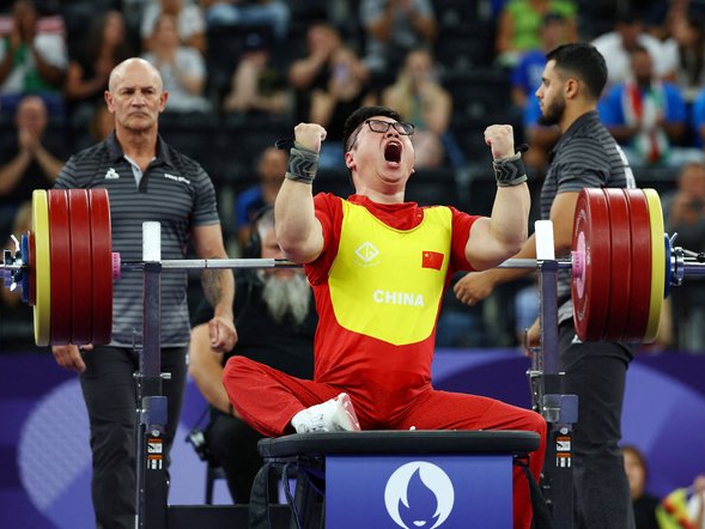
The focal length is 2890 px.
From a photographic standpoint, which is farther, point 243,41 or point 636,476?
point 243,41

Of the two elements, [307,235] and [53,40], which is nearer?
[307,235]

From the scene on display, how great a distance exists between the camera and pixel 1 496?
45.9ft

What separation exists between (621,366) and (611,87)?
33.4 feet

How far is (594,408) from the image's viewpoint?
10273mm

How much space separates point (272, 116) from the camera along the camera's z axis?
20.0m

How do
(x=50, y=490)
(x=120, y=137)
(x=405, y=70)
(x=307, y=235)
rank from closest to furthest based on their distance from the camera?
(x=307, y=235)
(x=120, y=137)
(x=50, y=490)
(x=405, y=70)

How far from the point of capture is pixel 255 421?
8.96 metres

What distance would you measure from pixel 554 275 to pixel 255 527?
1.50m

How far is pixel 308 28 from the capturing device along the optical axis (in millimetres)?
21781

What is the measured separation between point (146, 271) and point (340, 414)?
1.29 meters

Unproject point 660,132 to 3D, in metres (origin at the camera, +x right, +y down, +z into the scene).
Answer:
(2.13, -0.91, 20.02)

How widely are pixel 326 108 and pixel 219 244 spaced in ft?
26.6

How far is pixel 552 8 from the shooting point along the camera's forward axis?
2264cm

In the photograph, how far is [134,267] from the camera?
9.52 meters

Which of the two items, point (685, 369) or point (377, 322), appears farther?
point (685, 369)

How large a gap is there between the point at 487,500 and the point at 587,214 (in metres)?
1.40

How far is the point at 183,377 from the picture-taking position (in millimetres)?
11617

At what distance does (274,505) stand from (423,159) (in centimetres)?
945

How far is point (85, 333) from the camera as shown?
30.3ft

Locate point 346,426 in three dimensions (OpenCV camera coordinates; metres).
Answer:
(-0.02, 0.47, 8.40)

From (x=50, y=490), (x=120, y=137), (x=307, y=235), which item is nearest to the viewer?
(x=307, y=235)

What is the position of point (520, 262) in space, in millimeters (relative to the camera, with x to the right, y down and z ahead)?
(578, -6, 9984)
